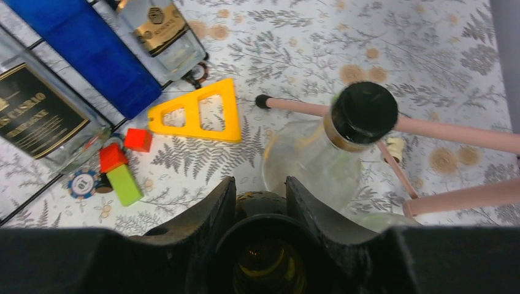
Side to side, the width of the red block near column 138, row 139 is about 3.3 centimetres.
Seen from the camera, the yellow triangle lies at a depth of 38.7 centimetres.
